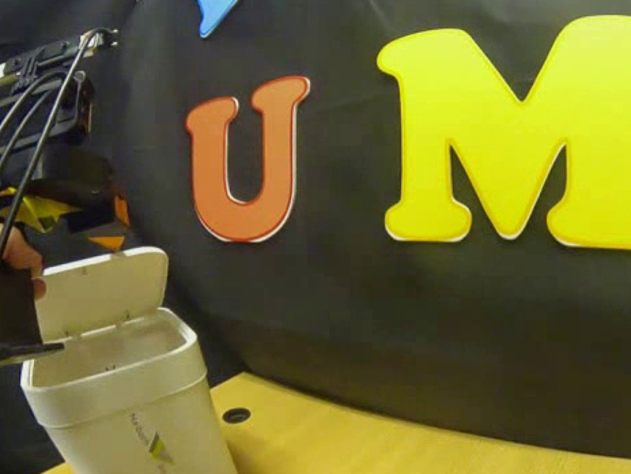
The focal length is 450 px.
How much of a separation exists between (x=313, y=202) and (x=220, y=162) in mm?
221

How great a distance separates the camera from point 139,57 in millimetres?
783

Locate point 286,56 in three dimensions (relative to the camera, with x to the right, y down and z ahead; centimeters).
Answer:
(-6.4, -32.1, 63.8)

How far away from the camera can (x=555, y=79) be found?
0.384 meters

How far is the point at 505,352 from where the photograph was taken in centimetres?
47.3

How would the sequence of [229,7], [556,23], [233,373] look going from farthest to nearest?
[233,373] → [229,7] → [556,23]

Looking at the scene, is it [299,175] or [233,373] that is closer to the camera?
[299,175]

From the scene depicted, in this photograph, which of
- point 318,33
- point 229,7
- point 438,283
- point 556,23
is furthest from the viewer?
point 229,7

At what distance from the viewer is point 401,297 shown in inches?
21.67

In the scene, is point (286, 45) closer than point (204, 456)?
No

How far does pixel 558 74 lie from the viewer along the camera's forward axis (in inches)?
14.98

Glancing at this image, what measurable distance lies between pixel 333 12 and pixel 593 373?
26.10 inches

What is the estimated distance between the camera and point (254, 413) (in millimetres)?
693

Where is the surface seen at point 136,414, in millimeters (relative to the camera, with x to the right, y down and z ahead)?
(-182, 176, 360)

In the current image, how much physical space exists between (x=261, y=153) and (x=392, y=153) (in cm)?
23.9

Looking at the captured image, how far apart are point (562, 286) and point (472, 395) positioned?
0.732 feet

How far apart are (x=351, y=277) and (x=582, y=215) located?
319 mm

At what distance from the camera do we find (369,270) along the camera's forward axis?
576mm

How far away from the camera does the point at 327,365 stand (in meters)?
0.672

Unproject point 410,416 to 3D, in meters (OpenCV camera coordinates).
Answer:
(0.136, 0.311, 0.606)

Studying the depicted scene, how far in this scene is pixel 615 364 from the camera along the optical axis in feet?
1.261

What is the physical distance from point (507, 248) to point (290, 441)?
45.0cm

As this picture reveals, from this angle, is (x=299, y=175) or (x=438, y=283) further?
(x=299, y=175)
